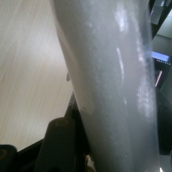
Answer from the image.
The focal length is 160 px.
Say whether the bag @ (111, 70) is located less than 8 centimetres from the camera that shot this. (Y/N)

Y

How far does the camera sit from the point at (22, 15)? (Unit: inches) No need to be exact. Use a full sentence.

The point at (22, 15) sits 9 inches from the camera.

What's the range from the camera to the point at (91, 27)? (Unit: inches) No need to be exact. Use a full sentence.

Along the camera's viewing axis, the point at (91, 27) is 2 inches out.

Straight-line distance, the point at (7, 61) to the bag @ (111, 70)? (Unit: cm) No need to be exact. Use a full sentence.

The bag @ (111, 70) lies at a distance from the point at (7, 61) of about 21 centimetres.

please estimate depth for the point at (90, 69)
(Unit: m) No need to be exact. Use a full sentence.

Measured from the camera, the point at (90, 69) is 0.06 metres away.

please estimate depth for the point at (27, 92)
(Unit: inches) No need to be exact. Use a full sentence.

In camera coordinates, the point at (27, 92) has a depth of 12 inches.

